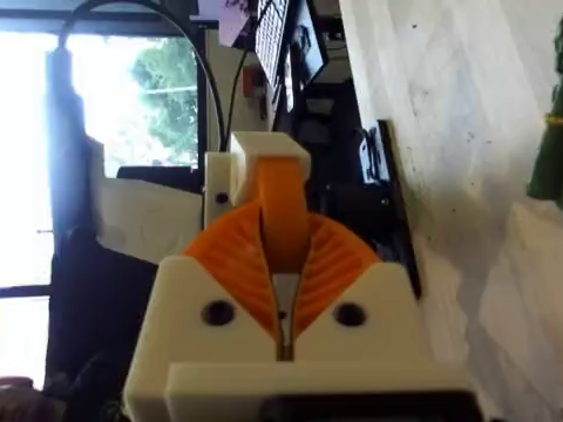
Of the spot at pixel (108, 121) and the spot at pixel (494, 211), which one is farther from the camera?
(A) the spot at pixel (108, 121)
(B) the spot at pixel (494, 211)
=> (A)
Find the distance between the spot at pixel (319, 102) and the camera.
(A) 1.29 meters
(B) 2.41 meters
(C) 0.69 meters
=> (B)
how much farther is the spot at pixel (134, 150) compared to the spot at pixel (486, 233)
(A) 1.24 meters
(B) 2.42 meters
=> (B)
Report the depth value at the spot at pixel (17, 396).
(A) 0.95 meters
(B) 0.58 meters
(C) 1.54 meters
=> (A)
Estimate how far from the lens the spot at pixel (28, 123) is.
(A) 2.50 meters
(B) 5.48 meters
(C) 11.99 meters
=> (A)
